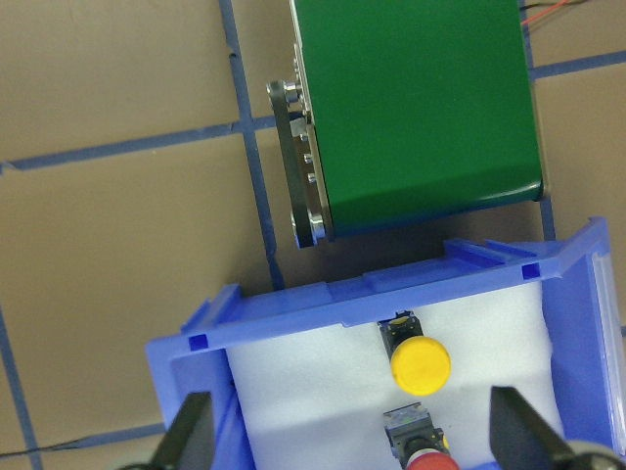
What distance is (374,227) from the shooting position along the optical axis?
319 millimetres

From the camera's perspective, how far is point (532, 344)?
38.7cm

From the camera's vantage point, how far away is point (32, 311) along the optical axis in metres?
0.384

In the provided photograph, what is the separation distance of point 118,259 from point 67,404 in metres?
0.136

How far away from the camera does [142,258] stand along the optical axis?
38.3cm

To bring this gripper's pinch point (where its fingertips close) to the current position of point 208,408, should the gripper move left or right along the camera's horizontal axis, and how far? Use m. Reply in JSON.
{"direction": "left", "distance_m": 0.044}

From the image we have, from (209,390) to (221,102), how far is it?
22.4 centimetres

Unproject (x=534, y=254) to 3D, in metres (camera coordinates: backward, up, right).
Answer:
(-0.262, -0.011, 0.127)

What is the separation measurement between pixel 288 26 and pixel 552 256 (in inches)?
10.39

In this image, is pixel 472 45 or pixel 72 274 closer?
pixel 472 45

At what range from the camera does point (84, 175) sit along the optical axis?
14.79 inches

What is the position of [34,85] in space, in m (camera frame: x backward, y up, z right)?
(-0.368, 0.121, -0.228)

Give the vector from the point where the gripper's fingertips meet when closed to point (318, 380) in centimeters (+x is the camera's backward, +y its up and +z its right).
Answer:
(-22.6, -6.6, -0.9)

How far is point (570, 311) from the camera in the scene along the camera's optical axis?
0.352 m

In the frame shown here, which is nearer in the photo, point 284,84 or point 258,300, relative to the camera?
point 284,84

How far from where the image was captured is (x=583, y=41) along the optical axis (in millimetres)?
376

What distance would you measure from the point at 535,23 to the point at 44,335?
1.598 ft

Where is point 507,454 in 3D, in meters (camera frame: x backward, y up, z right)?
(-0.132, -0.064, 0.056)

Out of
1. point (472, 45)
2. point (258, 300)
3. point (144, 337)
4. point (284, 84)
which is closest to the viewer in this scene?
point (472, 45)

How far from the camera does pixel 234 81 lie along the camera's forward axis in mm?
372

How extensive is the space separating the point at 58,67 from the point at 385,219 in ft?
0.954

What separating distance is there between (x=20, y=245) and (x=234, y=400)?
221 mm

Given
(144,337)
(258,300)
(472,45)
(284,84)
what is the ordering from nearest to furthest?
(472,45) → (284,84) → (258,300) → (144,337)

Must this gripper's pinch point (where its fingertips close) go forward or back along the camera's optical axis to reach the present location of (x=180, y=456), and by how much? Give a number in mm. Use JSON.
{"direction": "back", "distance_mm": 49}

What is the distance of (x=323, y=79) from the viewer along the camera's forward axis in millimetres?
302

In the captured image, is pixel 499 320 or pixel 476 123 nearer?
pixel 476 123

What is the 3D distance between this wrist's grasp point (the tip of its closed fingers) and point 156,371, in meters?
0.137
